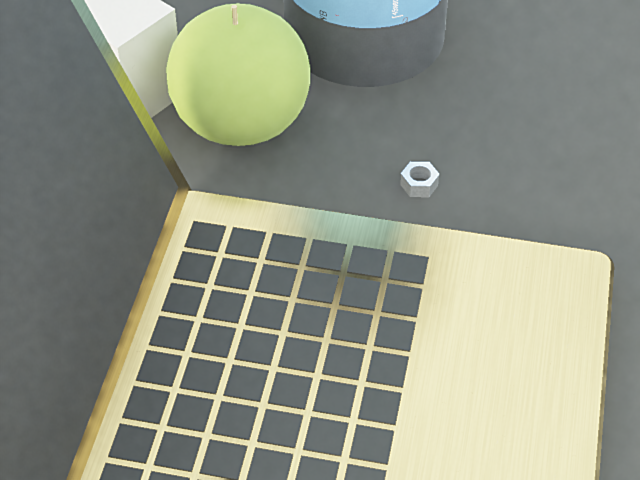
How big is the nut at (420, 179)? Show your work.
Physical span ≈ 1.8 cm
Opposite edges: (401, 179), (438, 179)
Span in pixels = 438 - 401 = 37 px
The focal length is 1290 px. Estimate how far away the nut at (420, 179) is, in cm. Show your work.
Depth = focal length × physical span / span in pixels = 1290 × 1.8 / 37 = 62.8 cm
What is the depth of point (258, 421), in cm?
53.1
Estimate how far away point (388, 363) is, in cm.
54.9
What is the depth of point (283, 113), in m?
0.62
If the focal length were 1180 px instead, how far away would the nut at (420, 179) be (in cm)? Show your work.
Depth = focal length × physical span / span in pixels = 1180 × 1.8 / 37 = 57.4 cm
